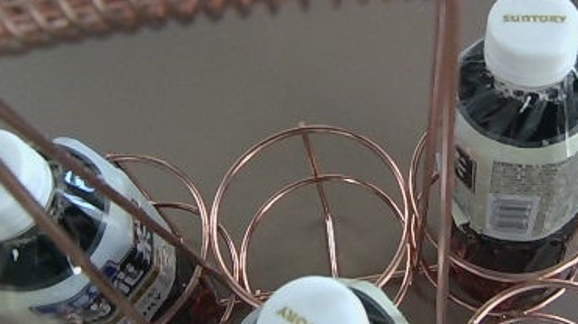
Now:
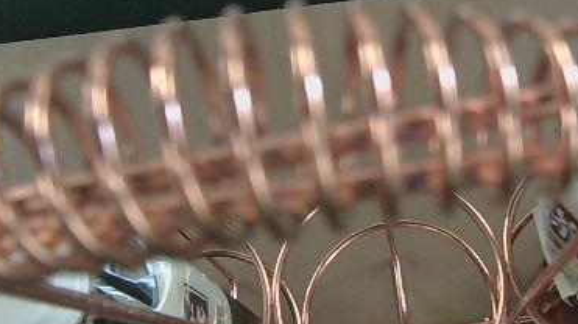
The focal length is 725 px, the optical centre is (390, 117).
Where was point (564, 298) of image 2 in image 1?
[459, 225]
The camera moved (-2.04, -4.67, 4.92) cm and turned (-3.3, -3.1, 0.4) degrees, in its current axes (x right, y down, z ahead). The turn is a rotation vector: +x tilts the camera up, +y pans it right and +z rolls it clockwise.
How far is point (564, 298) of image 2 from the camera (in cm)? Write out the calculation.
Same point in image 1: (459, 225)
Lens distortion: small
With the camera's turn undone = (459, 225) rotated by (3.3, 3.1, -0.4) degrees = (499, 183)
Parallax in y = 183 − 298 = -115 px
Pixels from centre = 183 − 117 = 66 px
Depth = (focal length × move down − pixels from centre × move ahead) ÷ parallax = (725 × (-4.67) − 66 × 4.92) ÷ (-115) = (-3385.75 − 324.72) ÷ (-115) = -3710.47 ÷ (-115) = 32.3 cm
